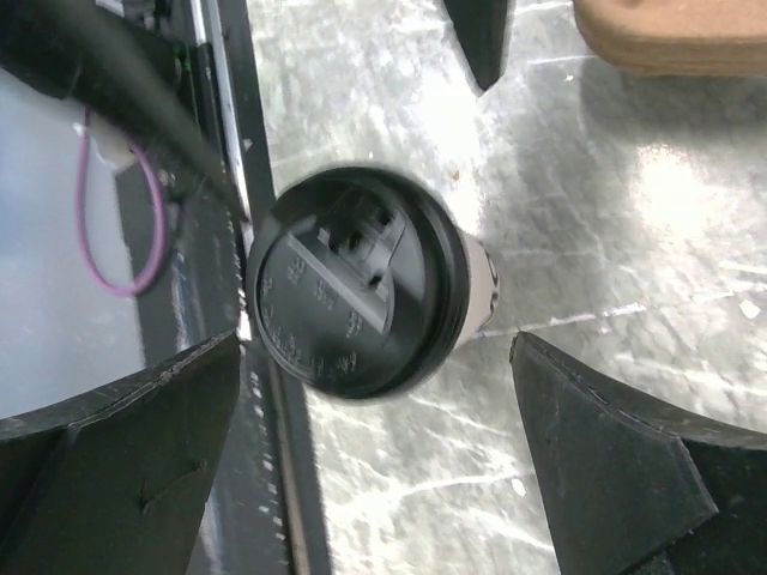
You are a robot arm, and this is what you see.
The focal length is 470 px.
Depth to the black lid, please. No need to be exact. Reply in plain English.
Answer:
The distance from the camera to the black lid is 16 cm.
